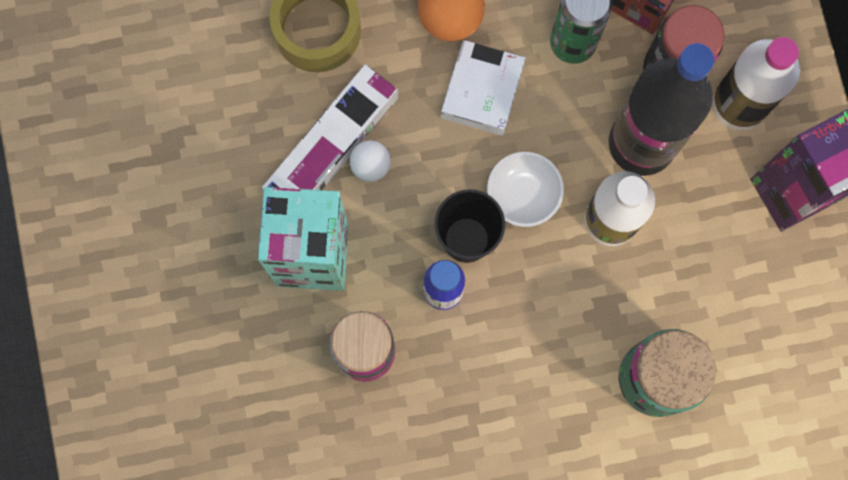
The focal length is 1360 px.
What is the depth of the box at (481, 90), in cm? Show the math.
Physical size ≈ 9.0 cm
Endpoints: (471, 126), (493, 49)
Apparent size = √((493 − 471)² + (126 − 49)²) = 80 px
Depth = focal length × physical size ÷ apparent size = 1360 × 9.0 ÷ 80 = 153.0 cm
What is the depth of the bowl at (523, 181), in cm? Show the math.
Physical size ≈ 8.2 cm
Endpoints: (507, 156), (547, 219)
Apparent size = √((547 − 507)² + (219 − 156)²) = 75 px
Depth = focal length × physical size ÷ apparent size = 1360 × 8.2 ÷ 75 = 148.7 cm
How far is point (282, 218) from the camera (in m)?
1.304
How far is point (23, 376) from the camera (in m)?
2.135
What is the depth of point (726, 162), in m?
1.506
